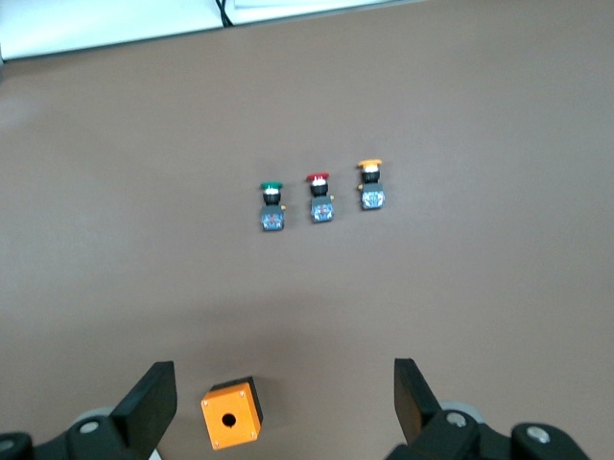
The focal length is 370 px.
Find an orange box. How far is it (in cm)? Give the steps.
Location: (231, 406)
Edge pixels: (206, 420), (259, 406)
Size in pixels = sqrt((259 - 206)**2 + (420 - 406)**2) = 55 px
Physical size ~ 8.2 cm
Distance = focal length * physical size / size in pixels = 370 * 8.2 / 55 = 55.2 cm
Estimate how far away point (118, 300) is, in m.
0.638
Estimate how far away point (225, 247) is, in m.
0.632
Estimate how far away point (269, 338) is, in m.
0.627
